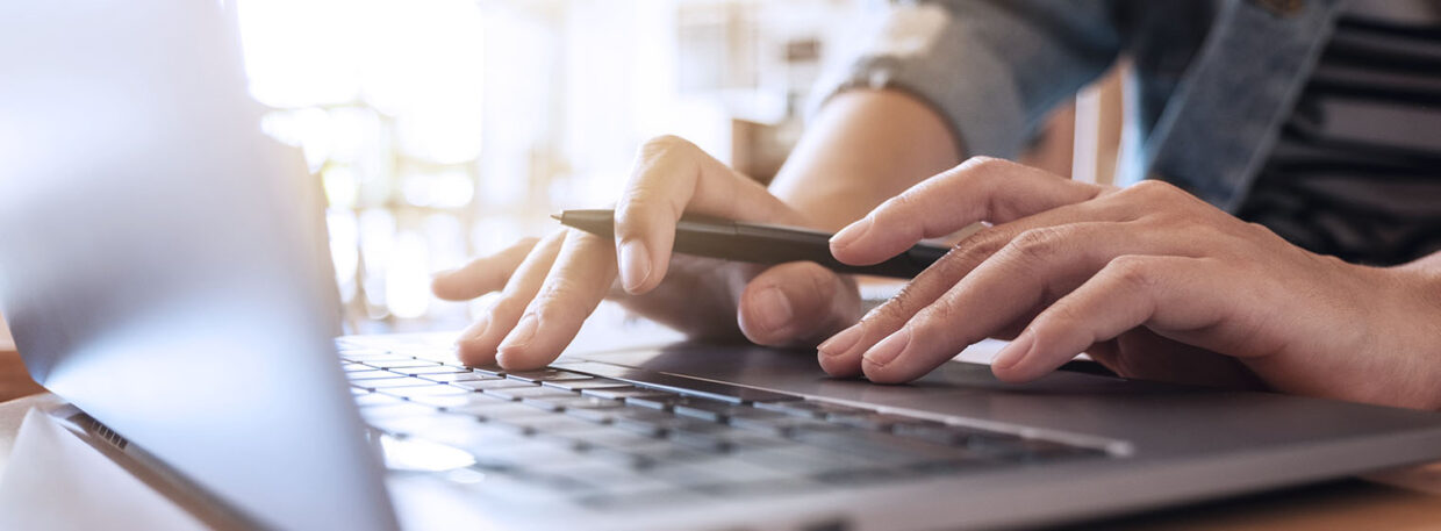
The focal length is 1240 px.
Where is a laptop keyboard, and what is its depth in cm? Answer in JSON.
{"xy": [658, 432], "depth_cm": 31.4}
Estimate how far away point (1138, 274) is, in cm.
41.4
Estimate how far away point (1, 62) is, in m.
0.33
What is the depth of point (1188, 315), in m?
0.42
